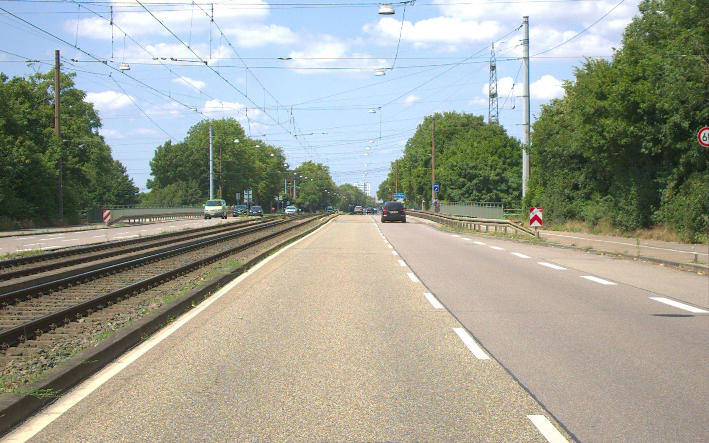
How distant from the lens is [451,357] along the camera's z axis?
12383mm

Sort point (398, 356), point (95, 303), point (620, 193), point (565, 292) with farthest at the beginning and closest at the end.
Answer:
point (620, 193)
point (565, 292)
point (95, 303)
point (398, 356)

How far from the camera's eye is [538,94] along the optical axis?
74.1 meters

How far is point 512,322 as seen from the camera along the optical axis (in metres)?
16.1

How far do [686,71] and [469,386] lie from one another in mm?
32157

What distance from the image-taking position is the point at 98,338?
13.2 meters

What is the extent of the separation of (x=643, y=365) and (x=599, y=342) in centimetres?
190

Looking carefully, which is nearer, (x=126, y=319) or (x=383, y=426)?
(x=383, y=426)

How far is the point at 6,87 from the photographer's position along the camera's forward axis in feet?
257

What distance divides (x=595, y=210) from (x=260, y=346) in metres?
47.8

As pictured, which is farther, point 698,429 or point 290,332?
point 290,332

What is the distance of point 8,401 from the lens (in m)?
8.59

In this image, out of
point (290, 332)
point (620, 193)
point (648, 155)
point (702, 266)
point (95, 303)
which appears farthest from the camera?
point (620, 193)

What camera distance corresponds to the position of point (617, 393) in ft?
33.3

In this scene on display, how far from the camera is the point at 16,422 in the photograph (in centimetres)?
825

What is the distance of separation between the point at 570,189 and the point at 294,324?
47.9 m

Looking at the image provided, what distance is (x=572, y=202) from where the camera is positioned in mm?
61553

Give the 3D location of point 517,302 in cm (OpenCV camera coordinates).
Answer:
(254, 129, 1936)

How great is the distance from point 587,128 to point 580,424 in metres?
50.1

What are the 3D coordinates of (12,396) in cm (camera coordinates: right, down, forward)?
(-239, 126, 890)

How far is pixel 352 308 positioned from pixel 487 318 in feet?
8.01

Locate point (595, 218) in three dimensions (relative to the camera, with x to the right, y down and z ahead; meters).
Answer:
(11.61, 0.09, 60.37)
